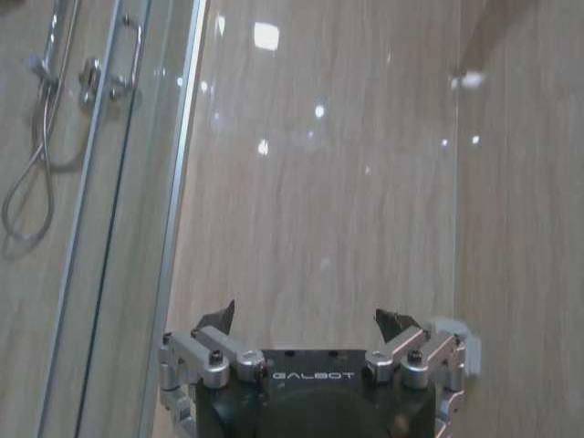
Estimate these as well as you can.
- How far from the camera would you say the point at x=479, y=288 is?
- 1001 millimeters
- Distance between the point at x=443, y=185 and the point at x=391, y=40 please
- 486 millimeters
- The point at x=443, y=185: less than 500 millimeters from camera?
- no
- How far is the point at x=399, y=21 from me, looking through this camera?
- 1210 millimeters
- how far apart the point at x=277, y=27 and the point at x=399, y=21
- 504 millimeters
